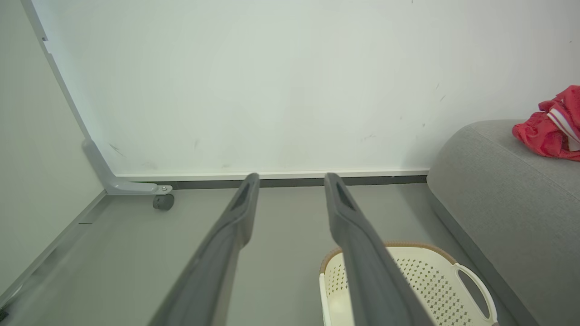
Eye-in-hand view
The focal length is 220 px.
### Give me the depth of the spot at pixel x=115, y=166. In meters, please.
0.743 meters.

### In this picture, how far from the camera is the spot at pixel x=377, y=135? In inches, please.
29.4 inches.

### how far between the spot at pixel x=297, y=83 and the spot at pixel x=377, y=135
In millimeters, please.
323 millimeters.

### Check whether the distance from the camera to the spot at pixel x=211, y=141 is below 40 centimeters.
No.

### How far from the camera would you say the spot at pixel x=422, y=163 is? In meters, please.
0.827 meters.

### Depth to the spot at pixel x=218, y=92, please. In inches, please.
25.0 inches.

